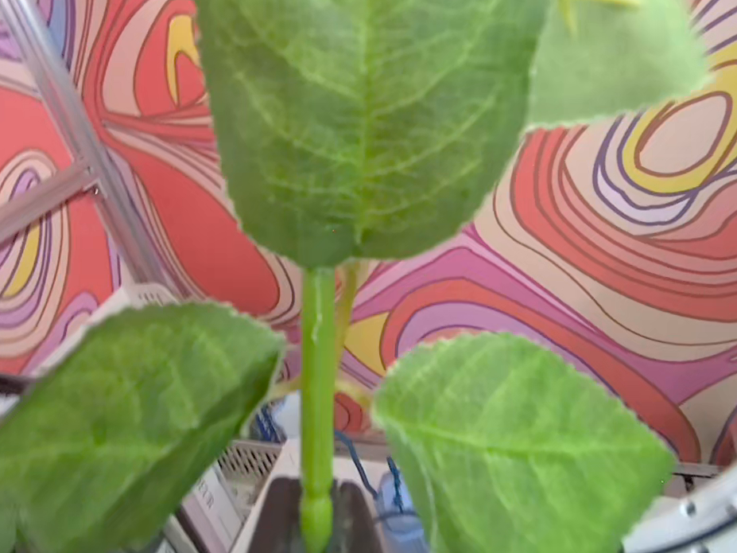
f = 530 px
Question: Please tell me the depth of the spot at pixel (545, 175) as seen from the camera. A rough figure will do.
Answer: 22 inches.

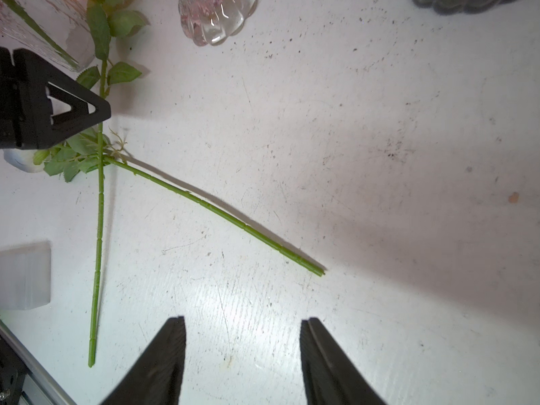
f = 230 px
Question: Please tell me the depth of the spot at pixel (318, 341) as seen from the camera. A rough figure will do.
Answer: 3 inches.

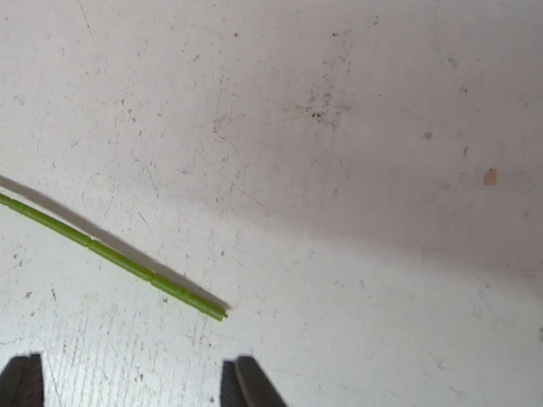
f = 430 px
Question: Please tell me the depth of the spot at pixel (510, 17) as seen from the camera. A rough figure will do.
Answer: 8 inches.

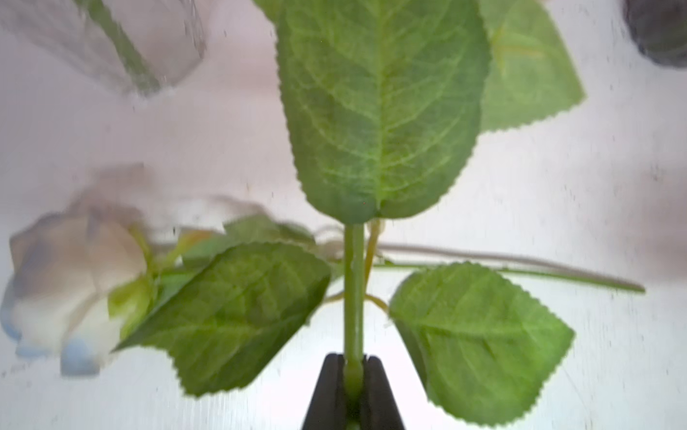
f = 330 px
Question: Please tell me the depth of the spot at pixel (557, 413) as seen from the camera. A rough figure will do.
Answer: 10 inches.

